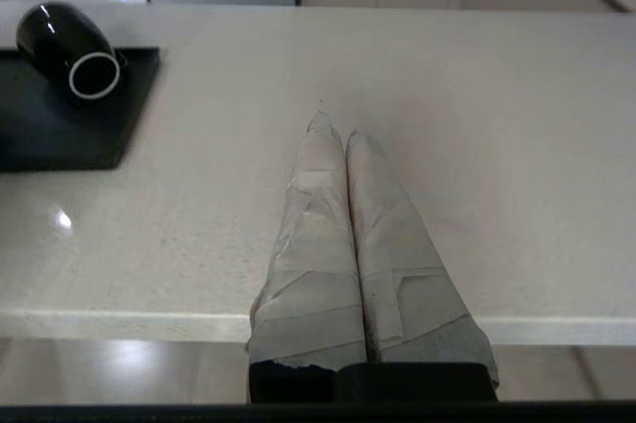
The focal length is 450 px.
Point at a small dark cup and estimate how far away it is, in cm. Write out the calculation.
Pixel: (64, 46)
Opposite edges: (45, 76), (95, 26)
Size in pixels = √((95 - 45)² + (76 - 26)²) = 71 px
True size ≈ 7.8 cm
Depth = focal length · true size / size in pixels = 450 · 7.8 / 71 = 49.4 cm
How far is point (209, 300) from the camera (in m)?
0.321
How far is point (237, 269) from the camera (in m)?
0.340
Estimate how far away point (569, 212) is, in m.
0.406
